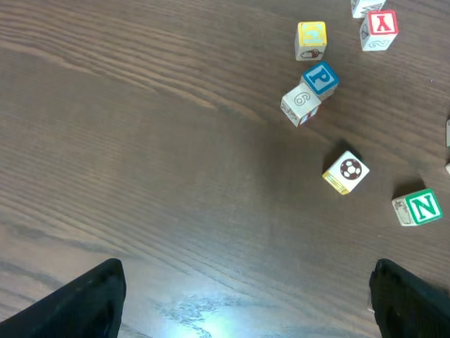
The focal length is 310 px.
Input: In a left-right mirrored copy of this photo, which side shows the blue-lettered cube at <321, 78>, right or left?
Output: Left
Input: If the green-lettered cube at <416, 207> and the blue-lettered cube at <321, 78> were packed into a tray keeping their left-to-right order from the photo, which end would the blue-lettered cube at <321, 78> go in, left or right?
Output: Left
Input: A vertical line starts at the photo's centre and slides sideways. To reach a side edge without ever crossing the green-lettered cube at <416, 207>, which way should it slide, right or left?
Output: Left
